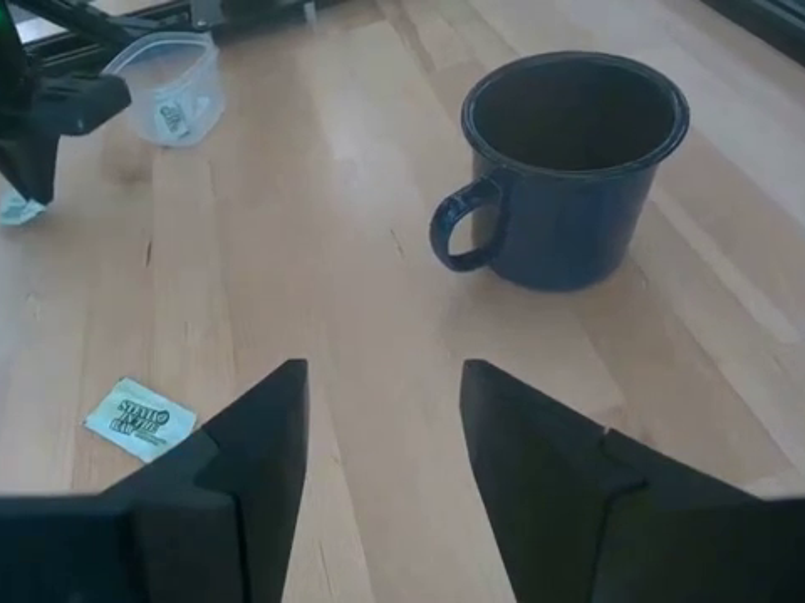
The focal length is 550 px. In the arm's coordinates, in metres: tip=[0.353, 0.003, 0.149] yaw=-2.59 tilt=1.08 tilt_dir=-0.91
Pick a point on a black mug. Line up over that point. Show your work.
Black mug: at (577, 116)
Spot straight below the gripper: (438, 588)
Offset right in the image ≈ 0.106 m
Offset up in the image ≈ 0.222 m
Image right, in the arm's axes = (cos(yaw), sin(yaw)) = (cos(-2.59), sin(-2.59)) = (-0.852, -0.524)
Image up, in the arm's axes = (-sin(yaw), cos(yaw)) = (0.524, -0.852)
Move = offset right × image right + offset up × image up = 0.106 × (-0.852, -0.524) + 0.222 × (0.524, -0.852) = (0.026, -0.245) m
Goal = tip + move = (0.353, 0.003) + (0.026, -0.245) = (0.379, -0.242) m
Distance to move = √(0.026² + (-0.245)²) = 0.246 m
Lined up to begin with (within 0.02 m)? 0.246 ≥ 0.02, so no
